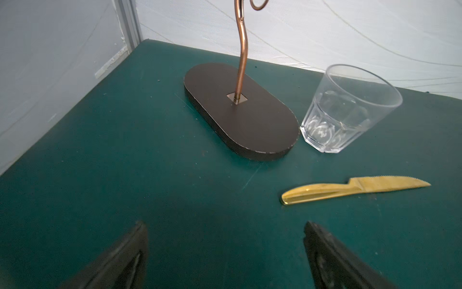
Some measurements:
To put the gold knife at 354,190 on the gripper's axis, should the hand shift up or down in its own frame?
For pointing at the gold knife at 354,190, the required vertical shift in the tool frame is down.

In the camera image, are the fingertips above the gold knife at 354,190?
No.

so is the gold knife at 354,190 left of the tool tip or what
no

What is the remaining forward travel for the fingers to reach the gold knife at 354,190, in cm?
Along where the gripper points, the separation between its tips and the gold knife at 354,190 is 8.9 cm.

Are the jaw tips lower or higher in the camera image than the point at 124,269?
The jaw tips are higher in the camera image.

